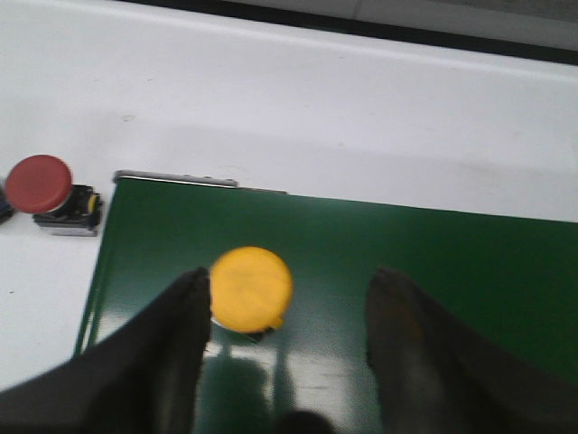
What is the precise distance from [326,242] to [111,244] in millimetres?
130

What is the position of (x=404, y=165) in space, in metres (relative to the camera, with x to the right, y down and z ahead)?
(0.097, -0.026, 0.376)

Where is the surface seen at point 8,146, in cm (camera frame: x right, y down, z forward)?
(-22.1, -4.0, 35.1)

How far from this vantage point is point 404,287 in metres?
0.104

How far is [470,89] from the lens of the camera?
411 millimetres

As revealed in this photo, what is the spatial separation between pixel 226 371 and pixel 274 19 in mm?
313

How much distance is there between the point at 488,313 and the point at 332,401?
0.109 meters

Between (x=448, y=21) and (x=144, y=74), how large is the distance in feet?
0.903

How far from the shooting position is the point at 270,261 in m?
0.230

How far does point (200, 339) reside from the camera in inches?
4.15

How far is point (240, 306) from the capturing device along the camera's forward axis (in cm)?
21.8

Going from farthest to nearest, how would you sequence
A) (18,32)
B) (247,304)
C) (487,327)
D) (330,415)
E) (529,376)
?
(18,32) > (487,327) > (330,415) > (247,304) > (529,376)

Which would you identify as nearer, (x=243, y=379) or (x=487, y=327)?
(x=243, y=379)

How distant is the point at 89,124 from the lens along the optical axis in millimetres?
363

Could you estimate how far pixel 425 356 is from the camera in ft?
0.281

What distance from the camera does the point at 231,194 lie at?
28.3cm

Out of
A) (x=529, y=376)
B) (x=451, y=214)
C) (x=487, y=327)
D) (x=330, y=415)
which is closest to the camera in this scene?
(x=529, y=376)

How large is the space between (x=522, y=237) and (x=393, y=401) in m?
0.233

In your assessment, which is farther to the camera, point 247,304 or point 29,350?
point 29,350

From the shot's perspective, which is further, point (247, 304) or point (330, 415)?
point (330, 415)

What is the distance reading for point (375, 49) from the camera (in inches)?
16.40

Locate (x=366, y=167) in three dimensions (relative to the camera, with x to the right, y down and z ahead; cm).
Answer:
(6.4, -2.5, 37.2)

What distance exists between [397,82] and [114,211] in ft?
0.885
